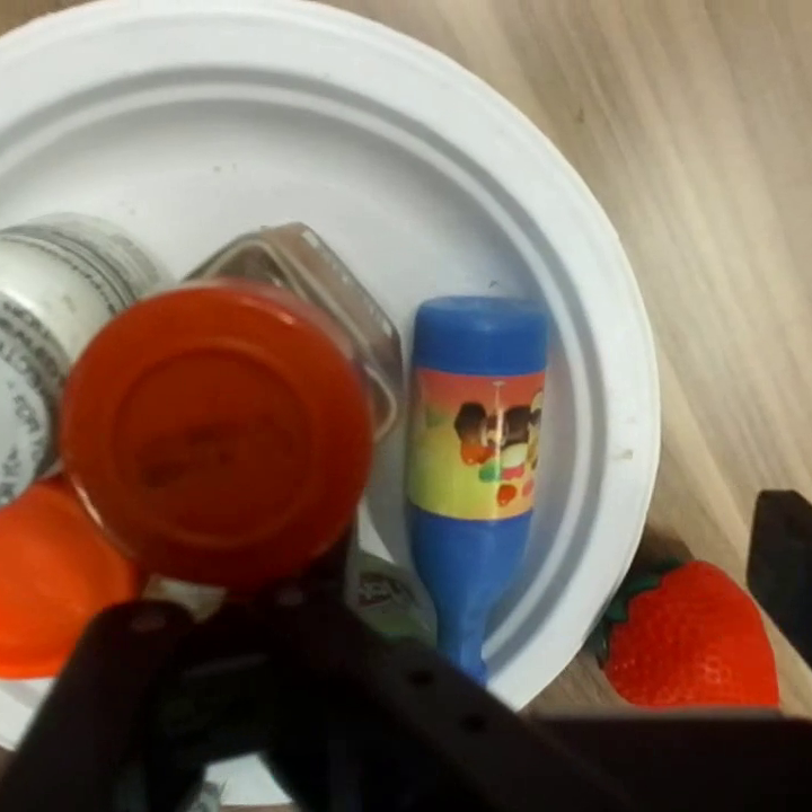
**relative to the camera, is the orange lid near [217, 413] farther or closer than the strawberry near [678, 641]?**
closer

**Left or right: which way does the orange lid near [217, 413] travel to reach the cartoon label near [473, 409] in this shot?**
right

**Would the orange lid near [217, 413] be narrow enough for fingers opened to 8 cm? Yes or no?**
yes

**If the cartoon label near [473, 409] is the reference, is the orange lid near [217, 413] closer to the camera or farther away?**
closer

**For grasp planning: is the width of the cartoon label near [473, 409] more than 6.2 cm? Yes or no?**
no

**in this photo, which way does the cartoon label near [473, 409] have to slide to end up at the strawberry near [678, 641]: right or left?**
right

